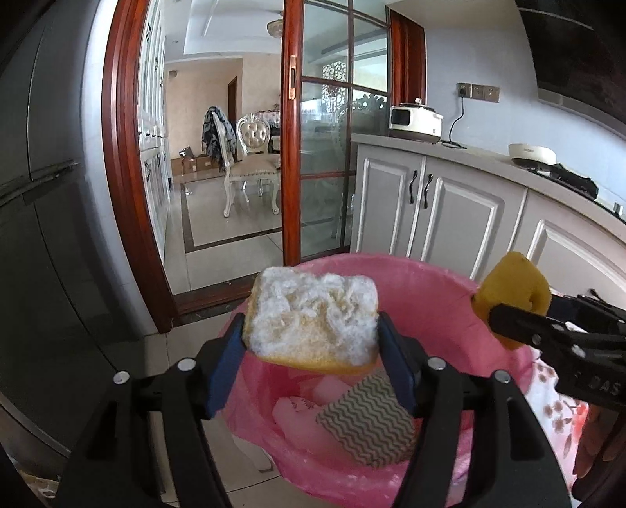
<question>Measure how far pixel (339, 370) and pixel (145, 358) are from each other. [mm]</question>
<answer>Roughly 1094 mm in a straight line.</answer>
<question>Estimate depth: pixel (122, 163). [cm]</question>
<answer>62.1 cm from the camera.</answer>
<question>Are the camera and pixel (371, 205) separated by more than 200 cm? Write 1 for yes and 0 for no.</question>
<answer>0</answer>
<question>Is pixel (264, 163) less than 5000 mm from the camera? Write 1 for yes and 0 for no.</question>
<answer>1</answer>
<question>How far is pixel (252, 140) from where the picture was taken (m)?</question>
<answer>It's 2.932 m away.</answer>
